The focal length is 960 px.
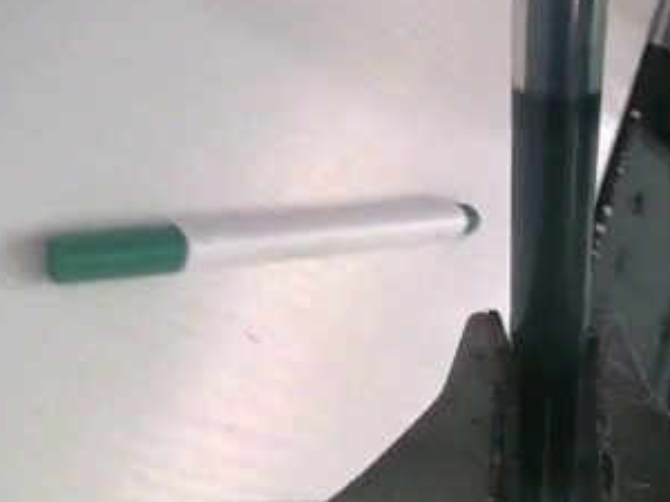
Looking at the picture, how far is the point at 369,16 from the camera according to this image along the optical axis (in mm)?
294

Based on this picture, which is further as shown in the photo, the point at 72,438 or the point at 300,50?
the point at 300,50

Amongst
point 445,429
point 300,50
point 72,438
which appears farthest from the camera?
point 300,50

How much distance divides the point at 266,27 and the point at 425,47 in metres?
0.053

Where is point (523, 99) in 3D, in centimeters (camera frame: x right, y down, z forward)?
(2.0, -1.6, 9.9)

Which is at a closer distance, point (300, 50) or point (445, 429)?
point (445, 429)

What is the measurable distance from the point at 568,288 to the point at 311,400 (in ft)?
0.595

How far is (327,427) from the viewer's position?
11.25 inches

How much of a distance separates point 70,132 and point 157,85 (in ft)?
0.082

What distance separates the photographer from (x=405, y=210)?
0.968 feet

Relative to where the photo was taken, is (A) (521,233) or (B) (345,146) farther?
(B) (345,146)

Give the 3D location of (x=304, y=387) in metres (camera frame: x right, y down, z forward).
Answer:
(-0.007, 0.038, 0.282)

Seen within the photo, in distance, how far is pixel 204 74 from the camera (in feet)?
0.889

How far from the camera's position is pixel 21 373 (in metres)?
0.249

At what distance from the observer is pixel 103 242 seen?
254 millimetres

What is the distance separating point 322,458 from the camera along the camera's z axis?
0.284 metres

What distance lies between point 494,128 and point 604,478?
24.3 cm

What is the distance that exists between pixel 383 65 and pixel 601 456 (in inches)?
8.74

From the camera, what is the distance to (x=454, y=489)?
0.272 feet

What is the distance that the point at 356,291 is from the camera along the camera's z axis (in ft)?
0.953

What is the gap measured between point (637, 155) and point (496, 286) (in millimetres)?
81

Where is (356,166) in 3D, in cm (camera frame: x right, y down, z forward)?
(0.7, -2.5, 29.1)

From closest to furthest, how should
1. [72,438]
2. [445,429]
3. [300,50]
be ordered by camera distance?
[445,429]
[72,438]
[300,50]
